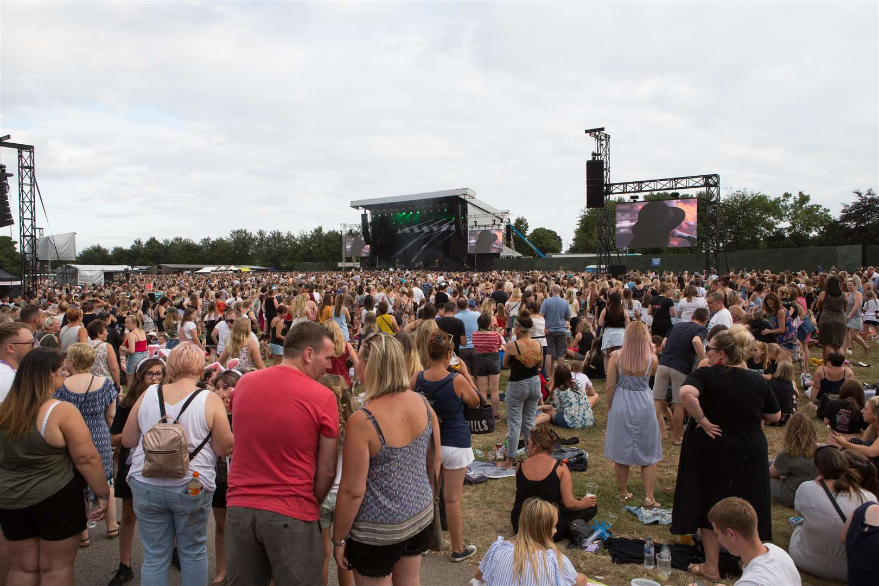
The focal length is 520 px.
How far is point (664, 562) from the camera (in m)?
3.441
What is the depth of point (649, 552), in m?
3.576
